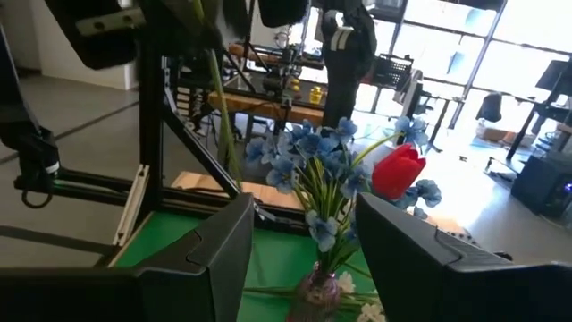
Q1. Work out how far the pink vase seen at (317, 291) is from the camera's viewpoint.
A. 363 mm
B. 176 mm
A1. A

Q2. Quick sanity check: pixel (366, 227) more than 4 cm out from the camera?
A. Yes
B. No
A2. A

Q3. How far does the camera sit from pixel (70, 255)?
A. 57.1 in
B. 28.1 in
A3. A

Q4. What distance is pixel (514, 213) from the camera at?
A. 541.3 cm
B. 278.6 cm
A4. B

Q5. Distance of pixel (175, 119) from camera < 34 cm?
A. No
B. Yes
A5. A

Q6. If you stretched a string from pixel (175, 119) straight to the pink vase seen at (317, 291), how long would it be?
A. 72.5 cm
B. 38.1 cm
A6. B

